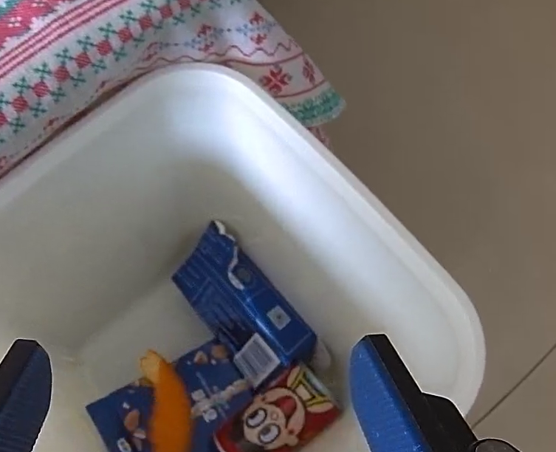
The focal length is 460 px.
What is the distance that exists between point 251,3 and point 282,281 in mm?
209

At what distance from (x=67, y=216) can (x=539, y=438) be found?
1.514 ft

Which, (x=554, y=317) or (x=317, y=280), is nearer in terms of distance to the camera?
(x=317, y=280)

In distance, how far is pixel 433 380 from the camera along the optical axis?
0.798ft

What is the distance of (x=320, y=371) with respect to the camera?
1.316 feet

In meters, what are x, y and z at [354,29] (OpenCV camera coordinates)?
(0.090, -0.216, 0.546)

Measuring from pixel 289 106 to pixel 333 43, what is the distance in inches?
11.31

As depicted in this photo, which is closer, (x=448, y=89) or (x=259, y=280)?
(x=259, y=280)

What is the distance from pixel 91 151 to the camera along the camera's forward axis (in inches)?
9.72

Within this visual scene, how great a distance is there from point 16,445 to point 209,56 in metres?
0.216

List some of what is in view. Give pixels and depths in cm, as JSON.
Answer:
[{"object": "white bin", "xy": [418, 290], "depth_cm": 24.4}, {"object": "orange peel", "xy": [170, 412], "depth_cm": 37.6}, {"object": "red can", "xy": [278, 427], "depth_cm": 35.3}]

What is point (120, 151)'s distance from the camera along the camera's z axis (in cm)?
26.5

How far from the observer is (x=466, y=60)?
55.2cm

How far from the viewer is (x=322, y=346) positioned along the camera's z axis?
403mm

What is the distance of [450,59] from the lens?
1.802ft

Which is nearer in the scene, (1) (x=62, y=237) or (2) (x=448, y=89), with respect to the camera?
(1) (x=62, y=237)

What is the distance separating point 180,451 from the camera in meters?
0.370

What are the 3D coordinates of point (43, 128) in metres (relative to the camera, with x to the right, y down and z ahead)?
(-0.104, -0.043, 0.212)
